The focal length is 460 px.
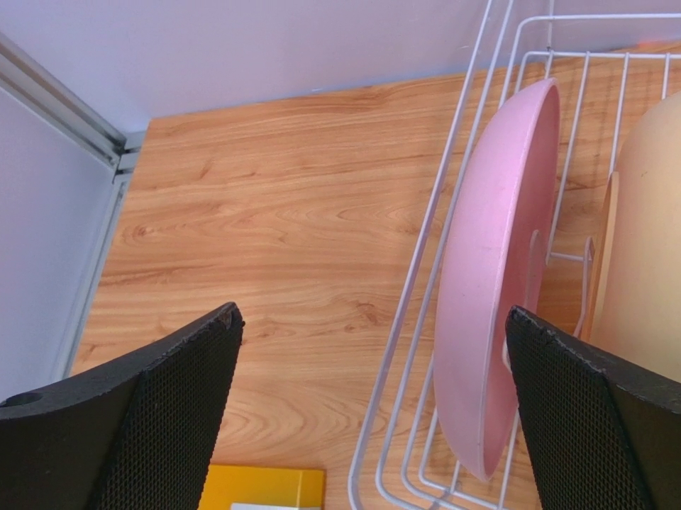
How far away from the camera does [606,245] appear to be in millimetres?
163

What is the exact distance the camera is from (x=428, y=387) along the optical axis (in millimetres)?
333

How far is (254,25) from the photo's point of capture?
0.42 m

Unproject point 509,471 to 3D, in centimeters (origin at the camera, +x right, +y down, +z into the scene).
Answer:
(11.1, 14.3, 29.3)

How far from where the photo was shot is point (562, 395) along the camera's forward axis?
10.0 centimetres

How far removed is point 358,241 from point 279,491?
0.665ft

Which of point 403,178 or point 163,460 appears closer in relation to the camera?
point 163,460

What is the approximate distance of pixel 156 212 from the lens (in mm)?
495

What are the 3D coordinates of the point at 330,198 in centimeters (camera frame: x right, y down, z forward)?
(-0.9, -5.2, 42.9)

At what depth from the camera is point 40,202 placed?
51.7 centimetres

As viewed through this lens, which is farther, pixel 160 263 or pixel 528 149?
pixel 160 263

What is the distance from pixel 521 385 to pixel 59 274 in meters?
0.54

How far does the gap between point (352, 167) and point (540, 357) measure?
342 mm

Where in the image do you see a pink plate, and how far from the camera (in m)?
(494, 287), 0.146 m

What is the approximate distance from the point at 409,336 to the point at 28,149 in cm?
44.7

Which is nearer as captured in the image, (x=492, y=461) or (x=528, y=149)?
(x=528, y=149)

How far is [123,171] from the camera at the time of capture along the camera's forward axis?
22.59 inches

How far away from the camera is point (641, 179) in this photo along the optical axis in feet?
0.50
